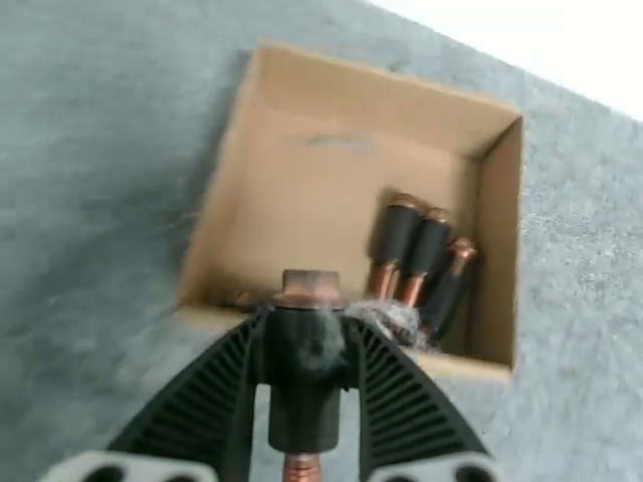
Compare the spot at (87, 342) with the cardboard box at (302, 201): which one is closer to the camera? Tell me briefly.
The spot at (87, 342), by the look of it.
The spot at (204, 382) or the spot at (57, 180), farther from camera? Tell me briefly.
I'd go with the spot at (57, 180).
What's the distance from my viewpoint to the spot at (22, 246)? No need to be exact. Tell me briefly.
The spot at (22, 246) sits about 24 cm away.
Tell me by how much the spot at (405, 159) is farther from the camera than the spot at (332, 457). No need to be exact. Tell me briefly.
Looks like 7 cm.
